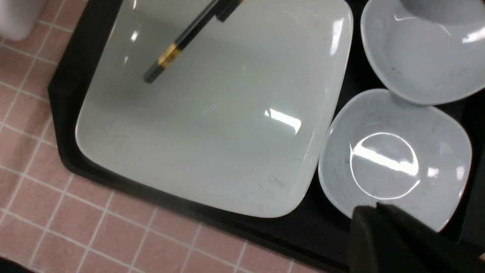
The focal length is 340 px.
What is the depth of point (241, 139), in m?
0.351
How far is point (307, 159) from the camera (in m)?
0.339
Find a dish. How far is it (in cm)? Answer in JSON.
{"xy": [396, 152], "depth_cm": 34.3}
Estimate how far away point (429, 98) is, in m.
0.325
